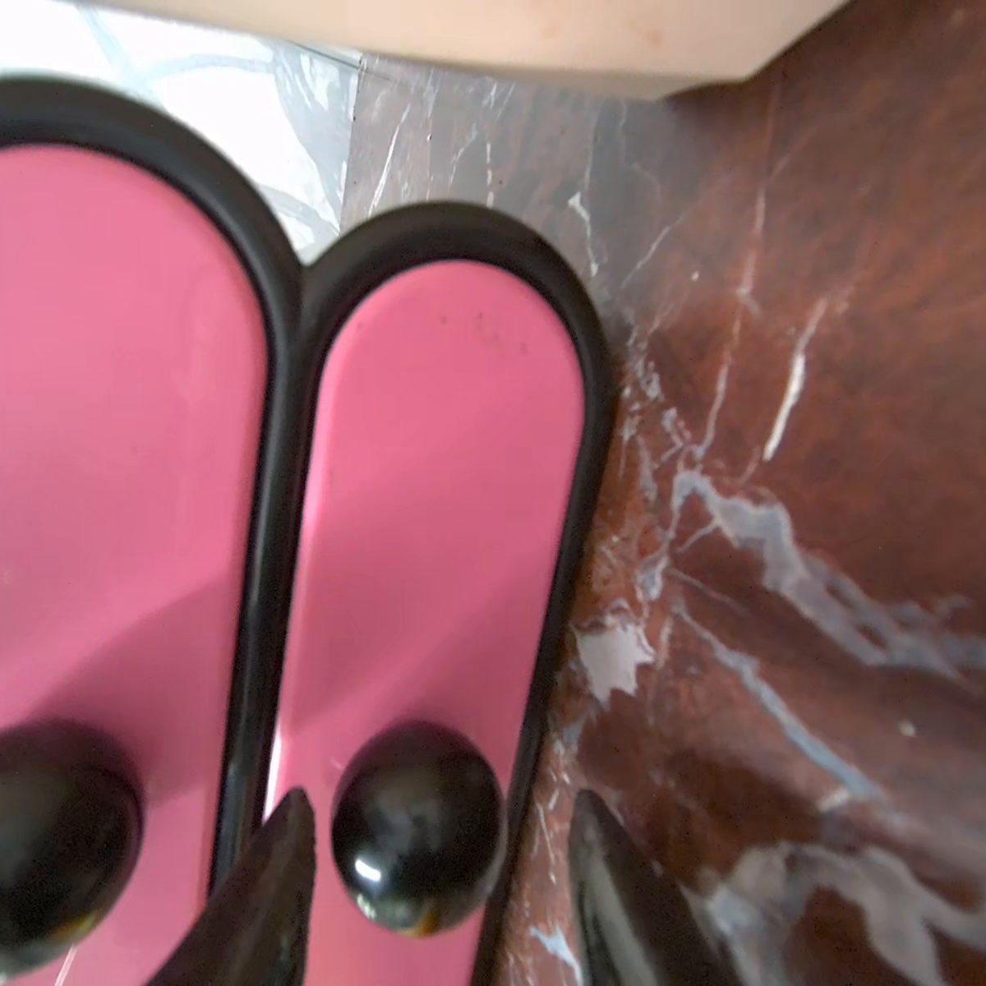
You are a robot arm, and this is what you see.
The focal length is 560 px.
the round black knob at (416, 813) grasp width: 29 millimetres
camera depth of the round black knob at (416, 813): 89 millimetres
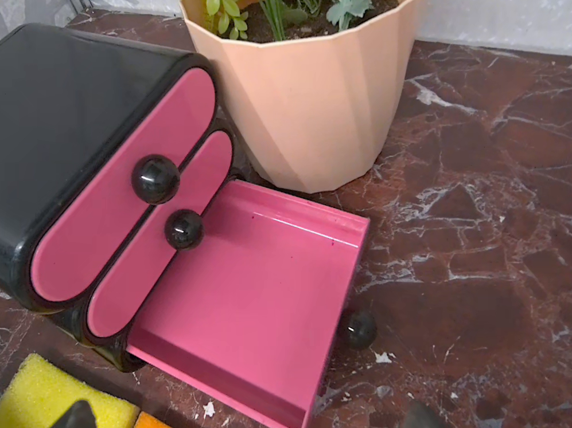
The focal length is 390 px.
the black knob at (156, 176) grasp width: 29 millimetres
camera depth of the yellow sponge at (41, 393): 322 millimetres
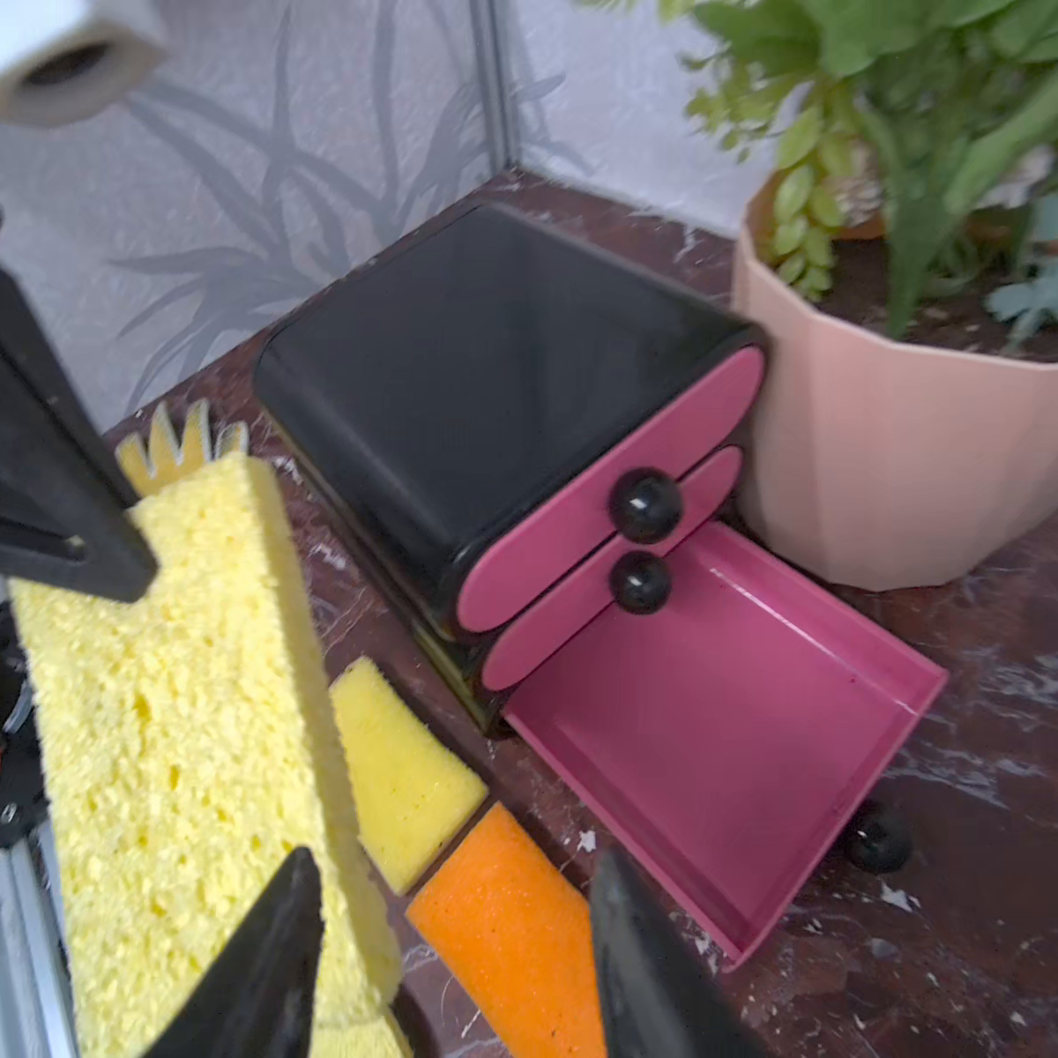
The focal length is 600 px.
camera depth of the yellow sponge at (196, 762): 135 millimetres
